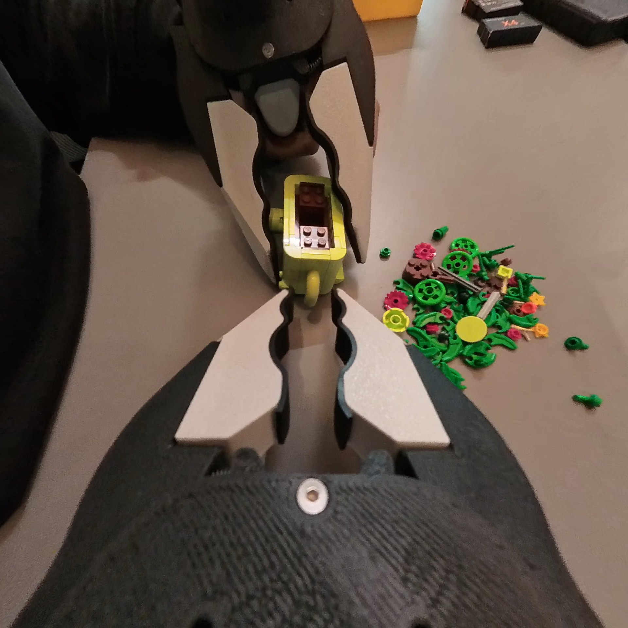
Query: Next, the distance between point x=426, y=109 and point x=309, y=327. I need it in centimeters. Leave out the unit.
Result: 25.4
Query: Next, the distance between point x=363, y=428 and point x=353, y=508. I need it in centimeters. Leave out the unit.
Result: 2.2
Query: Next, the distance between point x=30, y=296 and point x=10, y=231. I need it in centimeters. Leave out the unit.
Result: 3.8
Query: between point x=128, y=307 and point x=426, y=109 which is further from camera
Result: point x=426, y=109
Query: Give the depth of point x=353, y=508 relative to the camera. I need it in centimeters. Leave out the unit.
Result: 4.8
